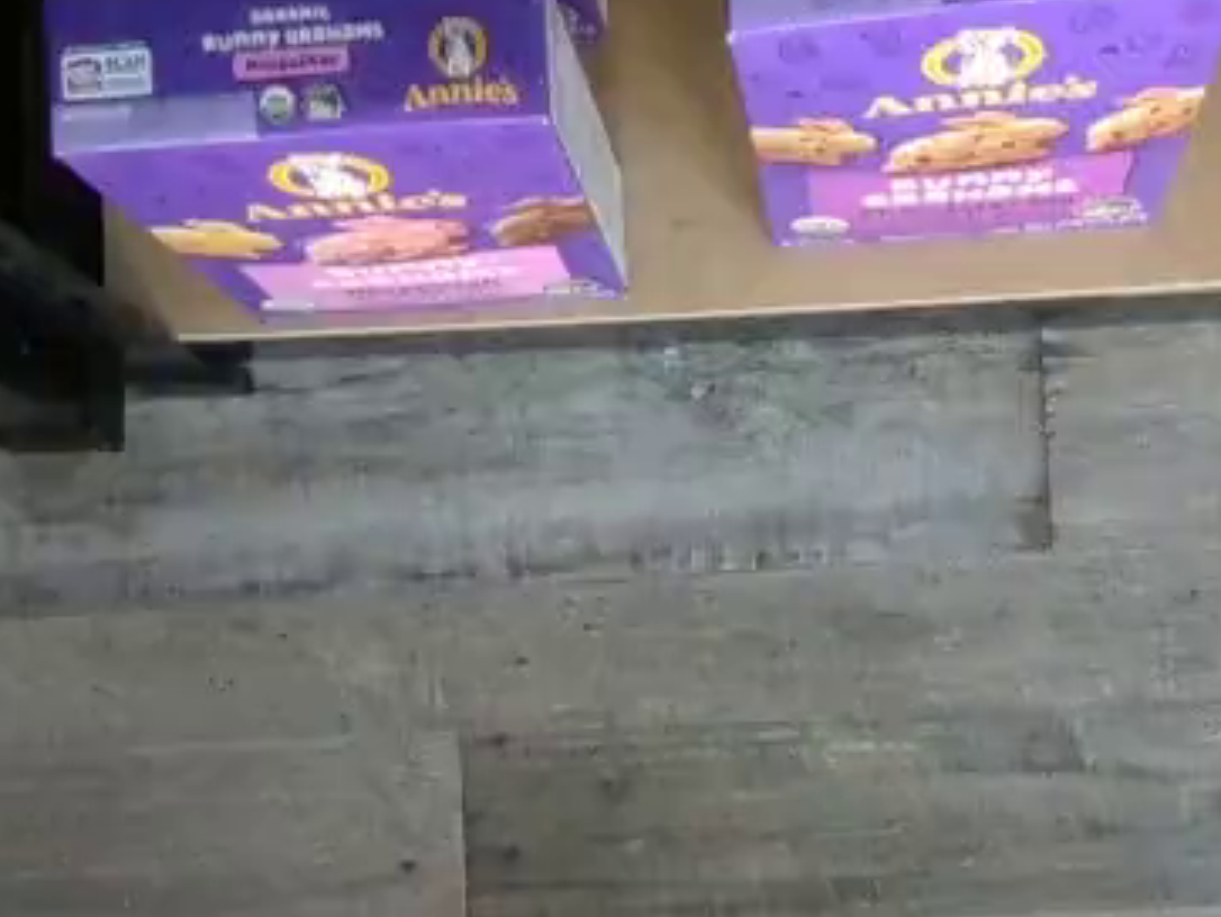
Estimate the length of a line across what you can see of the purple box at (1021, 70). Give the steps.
Actual span ≈ 13.7 cm
Edges: (740, 70), (1212, 70)
Span in pixels = 1212 - 740 = 472 px
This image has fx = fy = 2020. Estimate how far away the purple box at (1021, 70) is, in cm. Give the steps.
Depth = focal length · actual span / span in pixels = 2020 · 13.7 / 472 = 58.6 cm
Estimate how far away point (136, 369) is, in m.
0.813
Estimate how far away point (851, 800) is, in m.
0.800
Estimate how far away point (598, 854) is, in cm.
80.8
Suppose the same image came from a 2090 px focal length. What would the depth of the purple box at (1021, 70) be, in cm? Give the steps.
Depth = focal length · actual span / span in pixels = 2090 · 13.7 / 472 = 60.7 cm
